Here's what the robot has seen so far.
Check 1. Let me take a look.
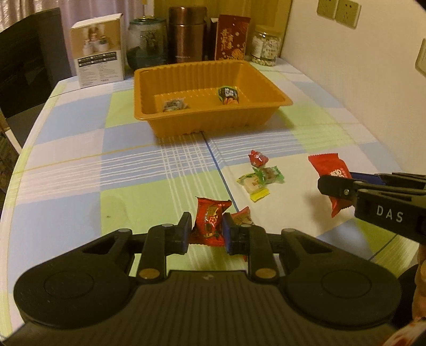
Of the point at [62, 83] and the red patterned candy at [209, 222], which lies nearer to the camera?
red patterned candy at [209, 222]
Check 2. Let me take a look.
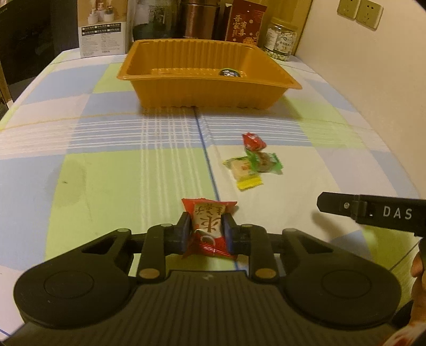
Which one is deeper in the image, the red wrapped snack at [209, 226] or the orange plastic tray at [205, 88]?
orange plastic tray
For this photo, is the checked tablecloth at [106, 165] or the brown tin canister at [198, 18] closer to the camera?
checked tablecloth
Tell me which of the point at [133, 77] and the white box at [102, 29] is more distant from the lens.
white box at [102, 29]
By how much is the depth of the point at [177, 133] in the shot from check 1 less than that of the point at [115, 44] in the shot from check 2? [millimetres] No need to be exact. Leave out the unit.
63
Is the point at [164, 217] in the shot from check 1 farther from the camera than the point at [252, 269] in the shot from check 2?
yes
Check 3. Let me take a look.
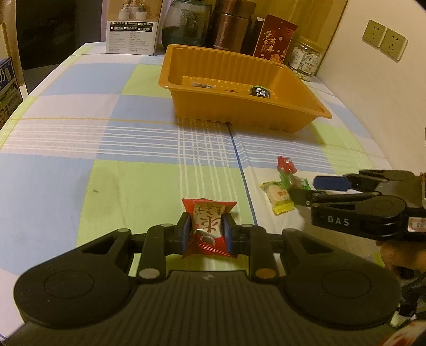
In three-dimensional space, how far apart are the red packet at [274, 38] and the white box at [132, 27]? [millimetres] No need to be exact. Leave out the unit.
388
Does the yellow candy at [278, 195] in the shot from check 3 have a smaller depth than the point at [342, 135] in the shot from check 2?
yes
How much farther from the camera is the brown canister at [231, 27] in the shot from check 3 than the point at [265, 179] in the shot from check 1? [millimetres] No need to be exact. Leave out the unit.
153
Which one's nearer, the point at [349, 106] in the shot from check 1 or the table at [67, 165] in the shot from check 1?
table at [67, 165] in the shot from check 1
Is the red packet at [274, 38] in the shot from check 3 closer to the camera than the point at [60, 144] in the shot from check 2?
no
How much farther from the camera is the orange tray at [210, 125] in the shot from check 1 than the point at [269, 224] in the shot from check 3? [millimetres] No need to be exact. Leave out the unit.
134
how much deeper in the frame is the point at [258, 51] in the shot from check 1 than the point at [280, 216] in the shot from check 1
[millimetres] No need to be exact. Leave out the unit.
329
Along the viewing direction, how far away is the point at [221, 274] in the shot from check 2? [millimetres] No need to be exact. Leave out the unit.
61
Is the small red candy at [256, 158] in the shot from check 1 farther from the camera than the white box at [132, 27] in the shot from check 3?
no
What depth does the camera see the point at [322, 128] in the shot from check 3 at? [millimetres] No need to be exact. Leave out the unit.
369
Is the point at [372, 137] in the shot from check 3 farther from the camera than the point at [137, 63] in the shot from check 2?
yes
